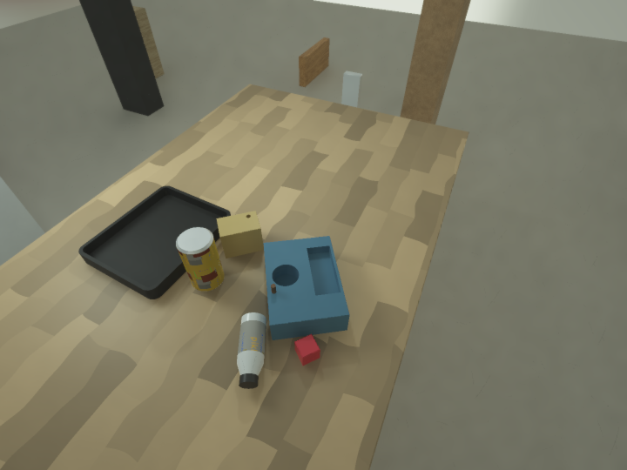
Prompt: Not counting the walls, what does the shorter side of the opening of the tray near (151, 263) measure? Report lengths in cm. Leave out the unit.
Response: 20

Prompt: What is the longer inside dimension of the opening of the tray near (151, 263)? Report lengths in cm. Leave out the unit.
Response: 24

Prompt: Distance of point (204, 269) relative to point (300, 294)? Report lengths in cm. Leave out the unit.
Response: 18

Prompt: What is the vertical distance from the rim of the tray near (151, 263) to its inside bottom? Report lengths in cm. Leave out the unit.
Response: 2

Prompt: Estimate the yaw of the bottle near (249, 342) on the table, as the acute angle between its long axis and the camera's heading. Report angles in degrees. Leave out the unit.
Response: 3

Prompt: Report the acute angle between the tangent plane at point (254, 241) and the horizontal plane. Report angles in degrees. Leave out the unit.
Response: 90

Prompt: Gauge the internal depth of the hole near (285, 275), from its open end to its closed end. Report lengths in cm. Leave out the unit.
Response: 3

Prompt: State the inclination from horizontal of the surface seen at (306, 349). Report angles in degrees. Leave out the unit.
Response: 1

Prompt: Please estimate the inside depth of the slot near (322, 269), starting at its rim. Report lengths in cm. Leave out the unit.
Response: 2

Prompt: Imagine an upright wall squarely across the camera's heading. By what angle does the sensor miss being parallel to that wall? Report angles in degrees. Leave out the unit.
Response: 47

